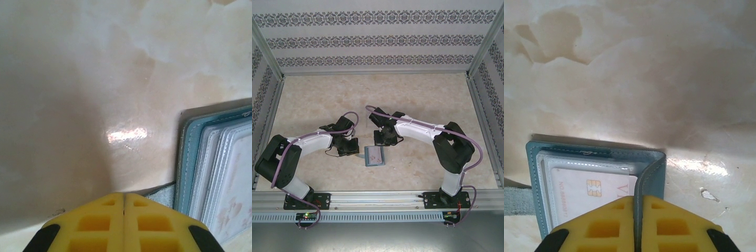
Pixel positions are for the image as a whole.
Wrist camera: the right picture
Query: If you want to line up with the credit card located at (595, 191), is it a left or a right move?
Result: left
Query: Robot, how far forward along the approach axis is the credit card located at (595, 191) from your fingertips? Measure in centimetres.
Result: 3.3
